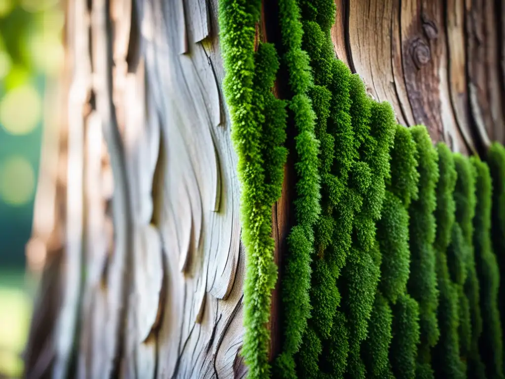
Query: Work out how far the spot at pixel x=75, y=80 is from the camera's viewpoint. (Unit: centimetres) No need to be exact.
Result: I'd estimate 32 centimetres.
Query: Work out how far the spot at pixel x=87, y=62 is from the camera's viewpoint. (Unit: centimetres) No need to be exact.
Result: I'd estimate 30 centimetres.
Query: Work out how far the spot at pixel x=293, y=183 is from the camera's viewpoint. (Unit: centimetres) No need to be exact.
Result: I'd estimate 21 centimetres.
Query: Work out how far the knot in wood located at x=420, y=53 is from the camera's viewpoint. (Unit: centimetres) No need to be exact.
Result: I'd estimate 30 centimetres.
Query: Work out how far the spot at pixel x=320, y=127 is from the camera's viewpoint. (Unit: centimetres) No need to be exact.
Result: I'd estimate 22 centimetres.
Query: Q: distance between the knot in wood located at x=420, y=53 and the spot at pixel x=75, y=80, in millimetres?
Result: I'd say 303 millimetres.
